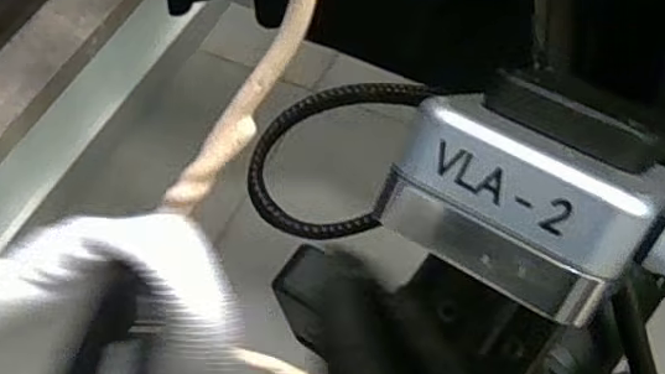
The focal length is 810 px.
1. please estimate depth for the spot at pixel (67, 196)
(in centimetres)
124.2 cm
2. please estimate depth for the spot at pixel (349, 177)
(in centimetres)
136.3 cm
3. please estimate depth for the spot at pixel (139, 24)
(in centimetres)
130.3 cm
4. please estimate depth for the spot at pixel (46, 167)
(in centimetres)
116.9 cm
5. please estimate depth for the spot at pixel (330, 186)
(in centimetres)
134.8 cm
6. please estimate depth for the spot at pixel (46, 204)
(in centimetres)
119.4 cm
